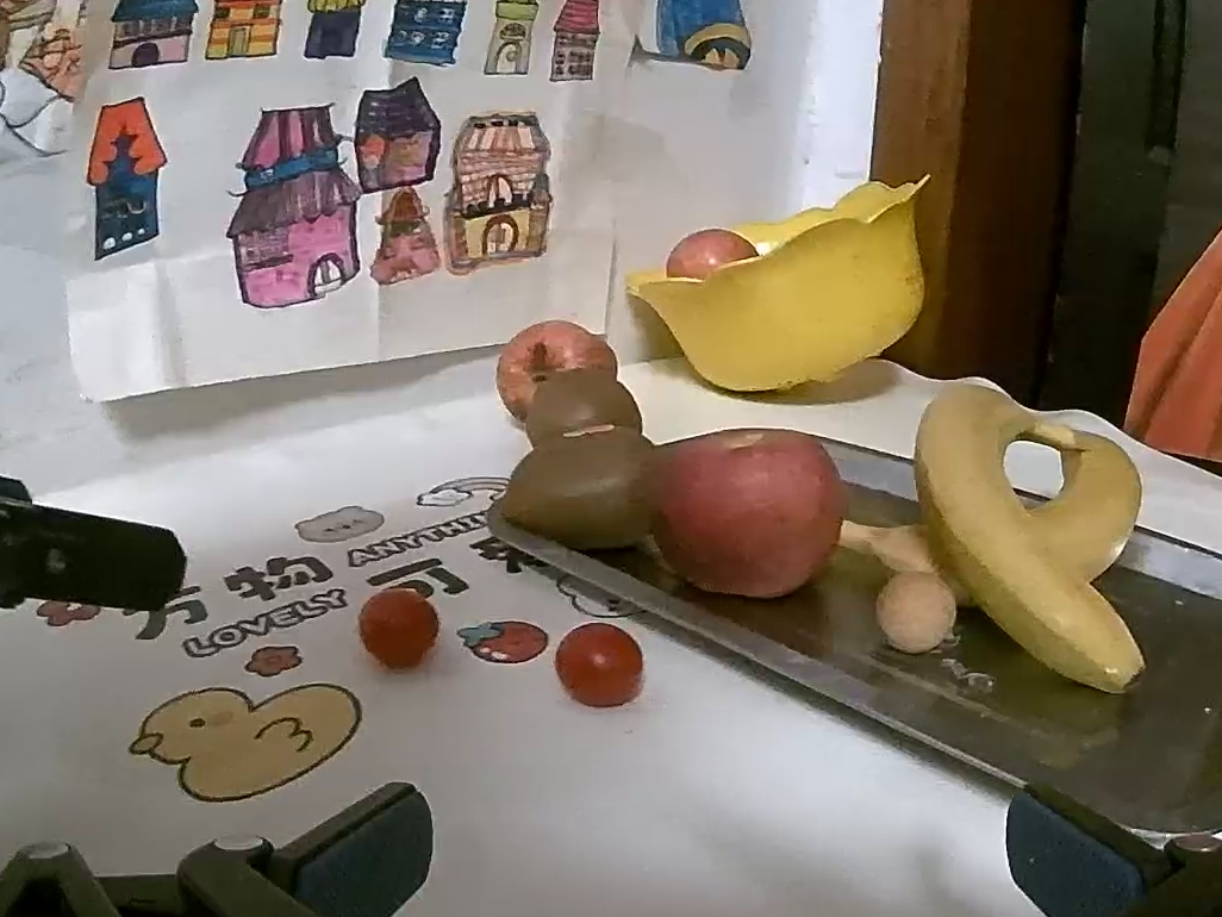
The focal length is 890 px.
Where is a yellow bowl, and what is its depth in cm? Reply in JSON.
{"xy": [830, 291], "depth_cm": 50.5}
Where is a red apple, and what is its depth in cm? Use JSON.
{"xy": [752, 505], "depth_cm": 30.2}
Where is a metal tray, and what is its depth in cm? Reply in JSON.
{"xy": [1174, 753], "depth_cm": 24.4}
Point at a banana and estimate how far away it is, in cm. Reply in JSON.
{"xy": [1029, 565], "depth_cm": 27.6}
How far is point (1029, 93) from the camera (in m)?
0.690
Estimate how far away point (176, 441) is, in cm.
40.7
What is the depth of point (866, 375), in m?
0.663
